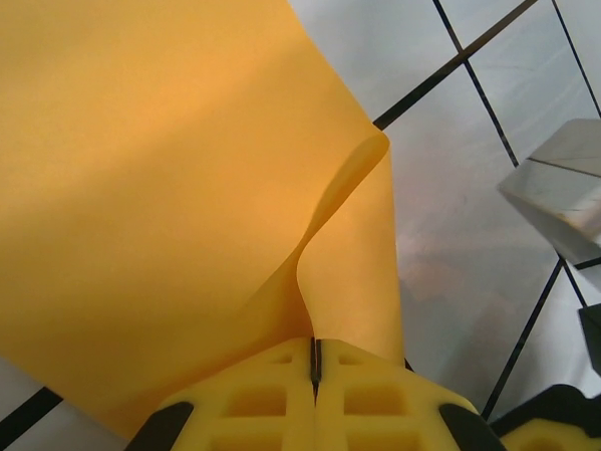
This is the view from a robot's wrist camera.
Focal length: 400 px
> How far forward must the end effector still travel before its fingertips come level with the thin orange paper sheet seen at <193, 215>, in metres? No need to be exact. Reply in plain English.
Counting only the direction the gripper points, the thin orange paper sheet seen at <193, 215> is ahead of the jaw tips by 0.01 metres.
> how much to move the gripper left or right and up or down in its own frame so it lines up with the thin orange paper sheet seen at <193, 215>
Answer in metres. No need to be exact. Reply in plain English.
The sideways and vertical offset from the gripper's axis to the thin orange paper sheet seen at <193, 215> is 0.03 metres left and 0.03 metres up.
